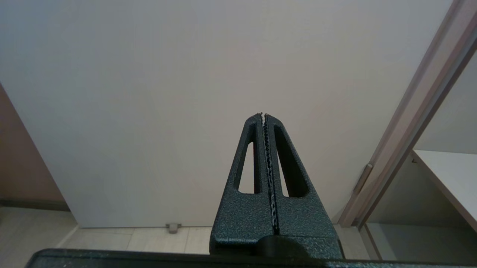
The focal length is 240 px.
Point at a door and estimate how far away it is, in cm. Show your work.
Location: (149, 93)
Edges: (18, 113), (392, 113)
Size in the image = 392 − 18 = 374 px
Physical size ≈ 91.6 cm
Distance = focal length × physical size ÷ size in the image = 240 × 91.6 ÷ 374 = 58.8 cm
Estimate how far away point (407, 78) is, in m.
0.534
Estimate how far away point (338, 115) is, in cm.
59.2
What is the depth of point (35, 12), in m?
0.449
